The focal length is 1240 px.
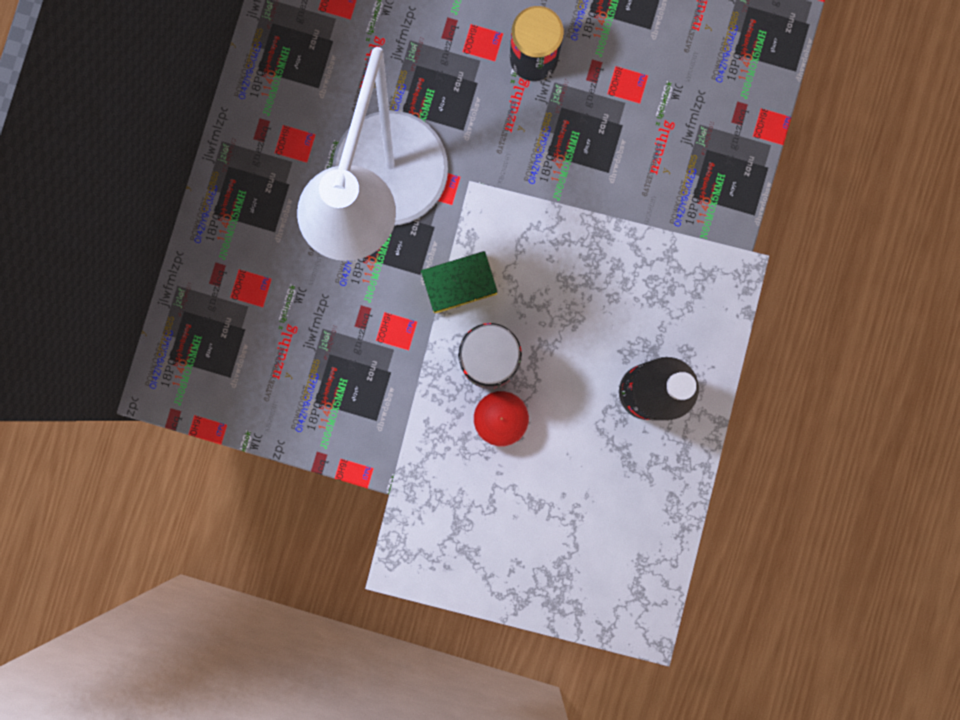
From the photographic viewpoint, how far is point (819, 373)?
2511 millimetres

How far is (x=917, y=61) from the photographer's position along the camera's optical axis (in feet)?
8.334

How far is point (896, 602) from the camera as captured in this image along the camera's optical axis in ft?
8.164

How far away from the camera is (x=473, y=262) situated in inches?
64.84

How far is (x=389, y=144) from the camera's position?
158.5 centimetres

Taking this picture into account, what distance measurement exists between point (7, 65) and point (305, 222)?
342mm

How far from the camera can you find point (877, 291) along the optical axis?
8.261 feet

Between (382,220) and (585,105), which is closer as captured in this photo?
(382,220)

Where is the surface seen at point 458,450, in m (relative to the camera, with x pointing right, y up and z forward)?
(-0.029, -0.121, 1.666)

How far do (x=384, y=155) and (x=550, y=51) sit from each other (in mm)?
265

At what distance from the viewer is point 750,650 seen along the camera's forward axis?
2485mm

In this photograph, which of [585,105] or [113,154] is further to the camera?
[585,105]

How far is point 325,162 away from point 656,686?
134.0 centimetres

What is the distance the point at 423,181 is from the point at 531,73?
20.2cm

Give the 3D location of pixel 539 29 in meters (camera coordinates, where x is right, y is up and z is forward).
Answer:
(0.075, 0.418, 1.571)

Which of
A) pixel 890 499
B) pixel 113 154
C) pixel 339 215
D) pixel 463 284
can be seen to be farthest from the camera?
pixel 890 499

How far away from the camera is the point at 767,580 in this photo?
2.491 meters

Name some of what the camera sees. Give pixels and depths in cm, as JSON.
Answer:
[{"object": "bottle", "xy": [659, 389], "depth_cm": 143.4}, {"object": "jar", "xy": [489, 355], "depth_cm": 152.4}]
